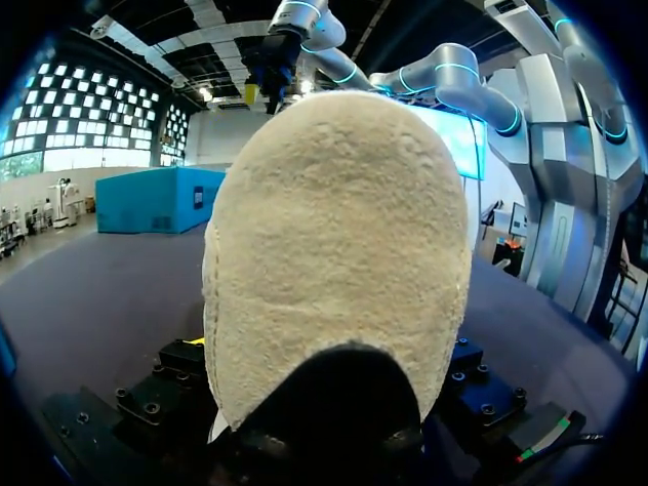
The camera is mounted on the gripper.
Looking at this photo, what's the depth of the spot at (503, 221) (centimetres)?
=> Roughly 214 cm
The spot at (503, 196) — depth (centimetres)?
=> Roughly 218 cm
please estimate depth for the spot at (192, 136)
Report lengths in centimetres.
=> Roughly 531 cm
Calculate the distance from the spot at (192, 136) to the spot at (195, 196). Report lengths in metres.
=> Roughly 7.00 m
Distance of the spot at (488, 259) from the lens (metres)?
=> Roughly 2.18 m
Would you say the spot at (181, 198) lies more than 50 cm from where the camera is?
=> No
